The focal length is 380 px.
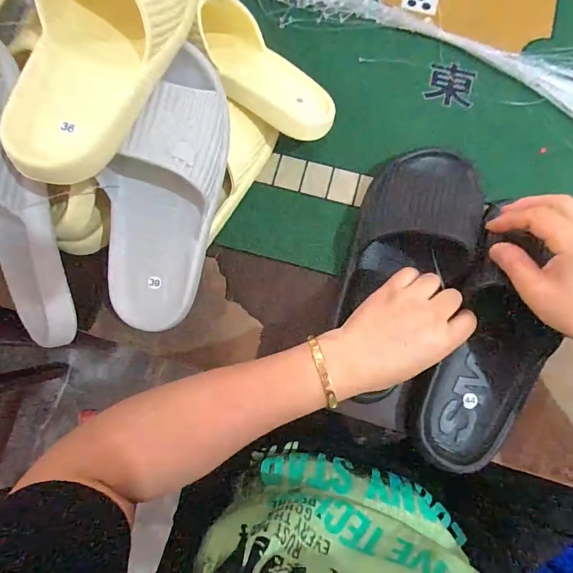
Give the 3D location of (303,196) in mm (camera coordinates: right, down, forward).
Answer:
(19, -102, 431)

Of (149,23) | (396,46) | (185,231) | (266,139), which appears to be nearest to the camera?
(149,23)

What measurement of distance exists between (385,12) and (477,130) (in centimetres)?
18.3

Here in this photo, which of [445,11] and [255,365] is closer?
[255,365]

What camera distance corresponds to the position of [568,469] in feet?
1.205

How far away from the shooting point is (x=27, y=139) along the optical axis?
278 mm

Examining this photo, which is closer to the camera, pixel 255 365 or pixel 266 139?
pixel 255 365

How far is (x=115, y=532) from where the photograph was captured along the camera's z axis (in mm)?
263

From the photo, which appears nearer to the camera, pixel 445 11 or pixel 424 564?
pixel 424 564

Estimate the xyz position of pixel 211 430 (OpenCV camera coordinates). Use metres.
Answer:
(-0.055, 0.105, 0.278)

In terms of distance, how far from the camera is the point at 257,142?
41.1cm

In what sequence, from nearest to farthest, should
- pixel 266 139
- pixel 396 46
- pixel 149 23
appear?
1. pixel 149 23
2. pixel 266 139
3. pixel 396 46

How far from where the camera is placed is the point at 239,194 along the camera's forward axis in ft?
1.354

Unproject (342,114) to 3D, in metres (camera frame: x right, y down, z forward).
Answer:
(0.069, -0.209, 0.463)

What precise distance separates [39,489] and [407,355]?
0.882ft

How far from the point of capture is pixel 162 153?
31.5 centimetres

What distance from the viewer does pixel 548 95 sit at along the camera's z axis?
44.5 cm

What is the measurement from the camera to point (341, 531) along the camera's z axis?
0.322 metres

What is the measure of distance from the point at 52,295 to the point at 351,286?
28.4cm

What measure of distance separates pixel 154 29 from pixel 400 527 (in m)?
0.461

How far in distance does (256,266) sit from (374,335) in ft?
0.536

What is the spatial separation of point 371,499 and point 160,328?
263mm

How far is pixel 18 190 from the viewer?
0.327 metres
